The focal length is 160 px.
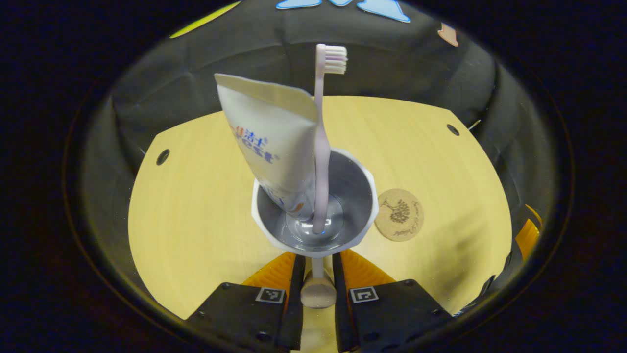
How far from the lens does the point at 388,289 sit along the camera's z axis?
60mm

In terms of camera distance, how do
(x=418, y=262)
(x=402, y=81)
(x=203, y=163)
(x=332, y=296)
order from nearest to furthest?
(x=332, y=296) → (x=418, y=262) → (x=203, y=163) → (x=402, y=81)

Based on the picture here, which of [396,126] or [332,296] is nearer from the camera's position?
[332,296]

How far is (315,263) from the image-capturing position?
0.339ft

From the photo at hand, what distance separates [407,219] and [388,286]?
0.185 meters

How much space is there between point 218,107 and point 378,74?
53.1 centimetres

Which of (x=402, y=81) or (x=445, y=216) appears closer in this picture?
(x=445, y=216)

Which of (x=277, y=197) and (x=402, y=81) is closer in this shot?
(x=277, y=197)

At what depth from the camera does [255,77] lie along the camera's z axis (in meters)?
0.330

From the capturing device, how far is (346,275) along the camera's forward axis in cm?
8.9

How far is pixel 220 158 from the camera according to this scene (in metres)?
0.271

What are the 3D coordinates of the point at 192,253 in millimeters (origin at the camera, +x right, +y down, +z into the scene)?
(-212, 140, 180)

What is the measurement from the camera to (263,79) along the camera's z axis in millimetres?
341

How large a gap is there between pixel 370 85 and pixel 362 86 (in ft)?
0.090

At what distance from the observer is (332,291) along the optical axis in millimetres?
71

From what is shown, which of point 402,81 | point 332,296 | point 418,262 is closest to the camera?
point 332,296

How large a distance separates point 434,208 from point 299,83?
1.601ft

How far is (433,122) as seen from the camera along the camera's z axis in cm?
33.9

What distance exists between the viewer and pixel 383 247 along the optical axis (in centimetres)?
19.9

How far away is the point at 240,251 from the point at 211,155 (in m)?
0.227

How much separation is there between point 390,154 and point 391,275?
245mm

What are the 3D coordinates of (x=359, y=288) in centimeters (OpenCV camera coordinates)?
(2.6, 7.0, 6.9)

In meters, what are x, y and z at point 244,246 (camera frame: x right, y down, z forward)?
(-0.104, 0.109, 0.198)
